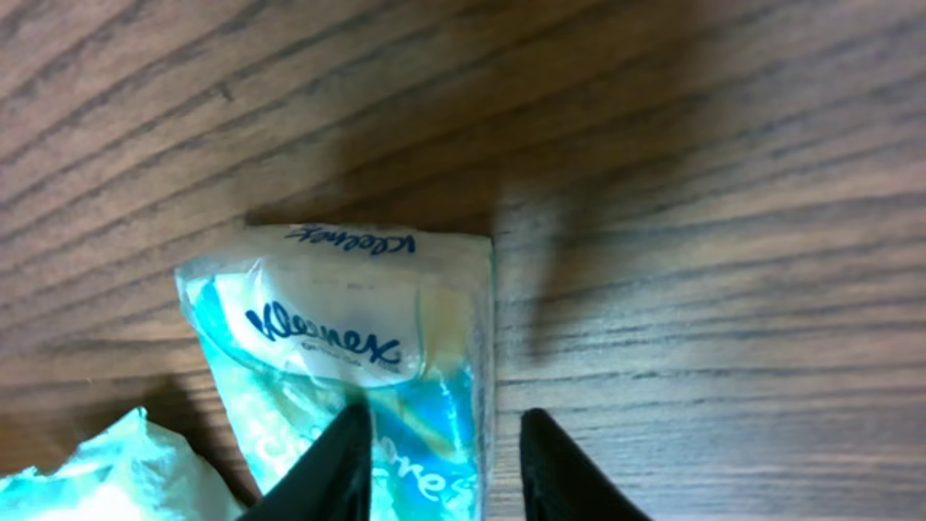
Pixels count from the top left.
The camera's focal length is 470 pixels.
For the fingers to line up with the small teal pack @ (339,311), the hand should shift 20 mm left.
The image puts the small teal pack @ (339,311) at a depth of 79 mm.
